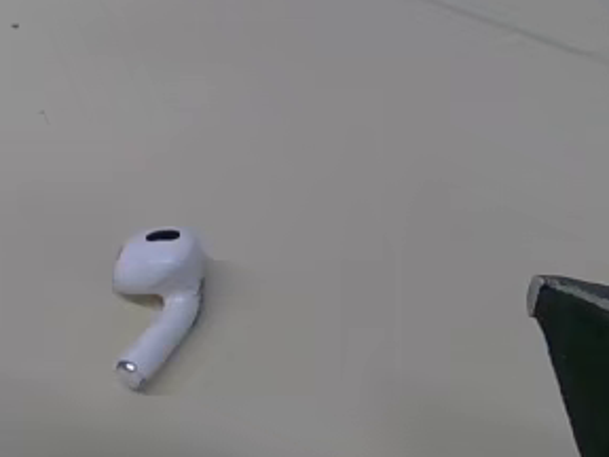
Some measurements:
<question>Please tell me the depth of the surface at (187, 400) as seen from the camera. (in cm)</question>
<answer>15.2 centimeters.</answer>
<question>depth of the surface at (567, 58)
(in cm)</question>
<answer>26.0 centimeters.</answer>
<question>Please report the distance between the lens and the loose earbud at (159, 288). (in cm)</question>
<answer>15.5 centimeters.</answer>
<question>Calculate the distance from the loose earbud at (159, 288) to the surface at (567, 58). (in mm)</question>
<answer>161 millimeters.</answer>
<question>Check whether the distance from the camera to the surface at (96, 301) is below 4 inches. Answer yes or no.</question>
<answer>No.</answer>
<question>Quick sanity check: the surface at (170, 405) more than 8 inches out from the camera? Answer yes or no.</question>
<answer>No.</answer>
